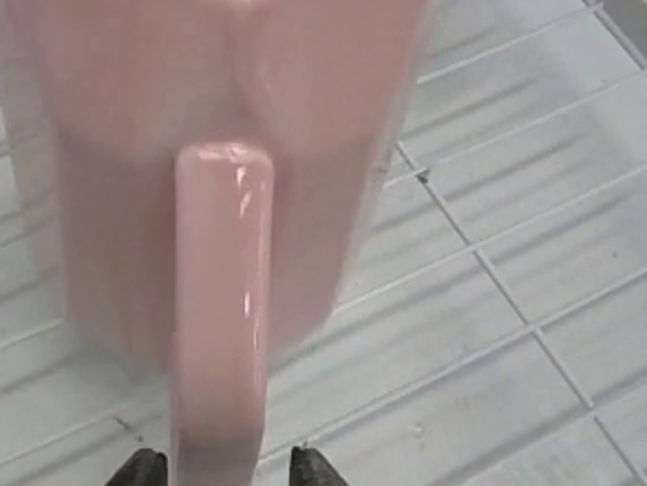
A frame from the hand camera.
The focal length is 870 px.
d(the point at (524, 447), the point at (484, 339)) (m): 0.036
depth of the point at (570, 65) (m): 0.335
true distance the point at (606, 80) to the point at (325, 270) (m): 0.199
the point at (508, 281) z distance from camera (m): 0.285
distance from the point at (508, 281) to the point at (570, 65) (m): 0.096
